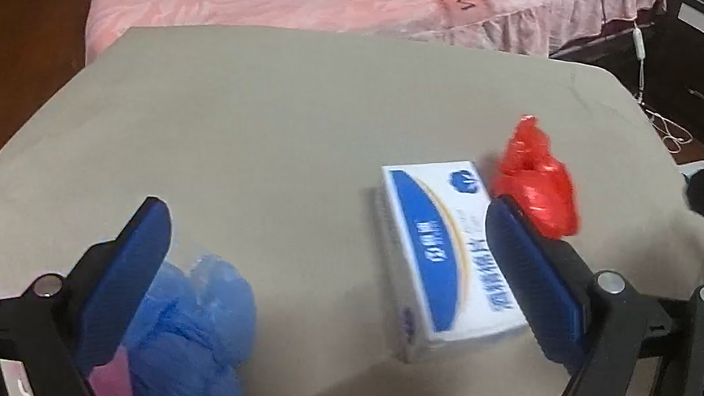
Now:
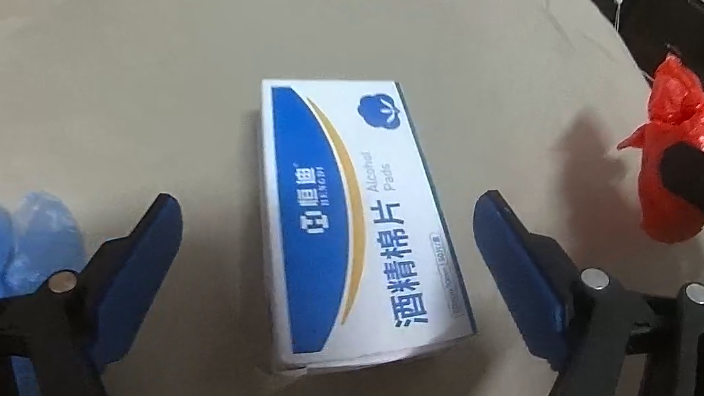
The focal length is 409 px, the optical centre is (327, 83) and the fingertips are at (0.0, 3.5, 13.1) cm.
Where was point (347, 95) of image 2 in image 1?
[440, 173]
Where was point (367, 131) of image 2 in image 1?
[458, 195]
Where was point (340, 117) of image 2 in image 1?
[438, 188]
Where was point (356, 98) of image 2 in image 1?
[447, 174]
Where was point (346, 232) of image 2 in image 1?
[455, 259]
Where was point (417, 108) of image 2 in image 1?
[482, 177]
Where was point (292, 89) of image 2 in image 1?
[403, 171]
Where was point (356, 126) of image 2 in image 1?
[450, 193]
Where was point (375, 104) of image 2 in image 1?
[459, 177]
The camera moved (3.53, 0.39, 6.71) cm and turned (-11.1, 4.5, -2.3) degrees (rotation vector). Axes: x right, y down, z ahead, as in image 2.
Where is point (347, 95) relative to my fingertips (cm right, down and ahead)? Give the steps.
Same point in image 1: (440, 173)
Lens distortion: too large to triangulate
Depth by eye ≈ 15.2 cm
Right of the camera = (x − centre x) × depth / focal length = (347 − 327) × 15.2 / 409 = 0.7 cm
Down from the camera = (y − centre y) × depth / focal length = (95 − 83) × 15.2 / 409 = 0.4 cm
From the fingertips = (right, down, depth) − fingertips = (0.7, 0.4, 15.2) − (0.0, 3.5, 13.1) = (0.7, -3.1, 2.1) cm
Between the fingers? no
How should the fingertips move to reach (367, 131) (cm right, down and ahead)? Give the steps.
Same point in image 1: (458, 195)
Lens distortion: too large to triangulate
Depth by eye ≈ 14.1 cm
Right of the camera = (x − centre x) × depth / focal length = (367 − 327) × 14.1 / 409 = 1.4 cm
Down from the camera = (y − centre y) × depth / focal length = (131 − 83) × 14.1 / 409 = 1.7 cm
From the fingertips = (right, down, depth) − fingertips = (1.4, 1.7, 14.1) − (0.0, 3.5, 13.1) = (1.4, -1.8, 1.0) cm
Between the fingers? maybe
